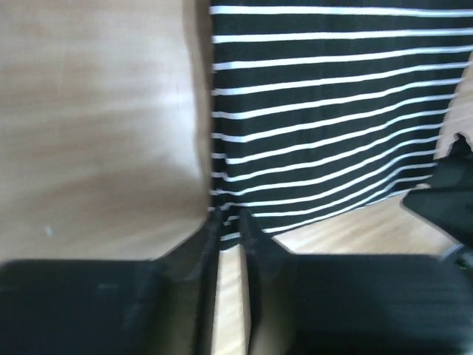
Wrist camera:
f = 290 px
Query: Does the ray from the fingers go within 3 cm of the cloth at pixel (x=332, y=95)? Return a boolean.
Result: false
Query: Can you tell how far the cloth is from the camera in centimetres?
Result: about 16.6 cm
